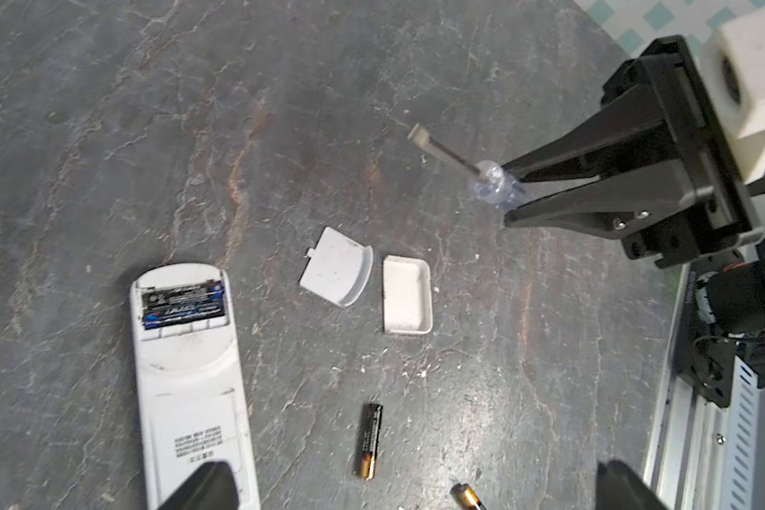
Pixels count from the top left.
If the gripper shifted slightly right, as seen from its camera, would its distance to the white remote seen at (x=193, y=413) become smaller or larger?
larger
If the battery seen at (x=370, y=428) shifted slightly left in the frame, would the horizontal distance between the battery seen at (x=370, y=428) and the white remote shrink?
yes
